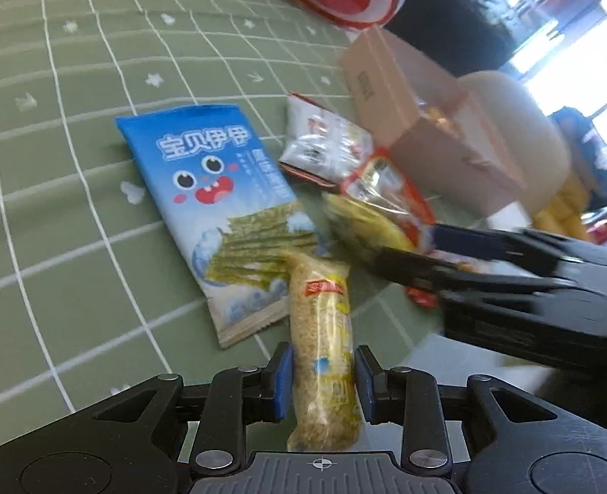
Q1. Judging from the image, how far is pixel x=227, y=175 from pixel x=574, y=96?
[A] 4.546 metres [B] 6.613 metres
A1. A

Q2. What depth does the camera see pixel x=47, y=92 at?
[A] 0.561 metres [B] 0.185 metres [C] 0.979 metres [D] 0.322 metres
A2. B

Q3. What is the range offset of pixel x=227, y=175 behind pixel x=94, y=297?
[A] 0.115 metres [B] 0.056 metres [C] 0.235 metres
A3. B

